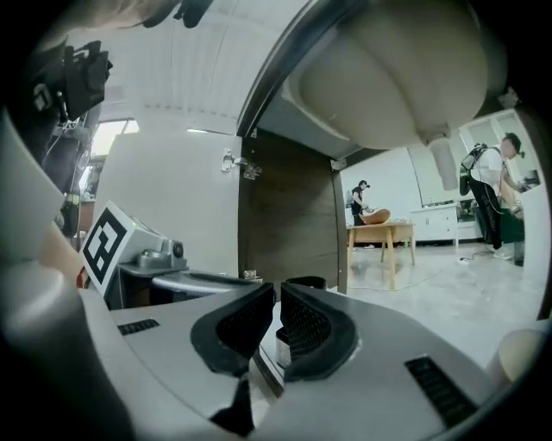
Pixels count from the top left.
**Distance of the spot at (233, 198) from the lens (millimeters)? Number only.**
285

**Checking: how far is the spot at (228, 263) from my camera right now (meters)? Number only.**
0.264

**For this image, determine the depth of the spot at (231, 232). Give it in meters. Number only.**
0.275

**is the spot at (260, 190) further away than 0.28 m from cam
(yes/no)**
yes

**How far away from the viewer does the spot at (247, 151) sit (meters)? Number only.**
0.335

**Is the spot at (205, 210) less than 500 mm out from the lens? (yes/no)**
yes

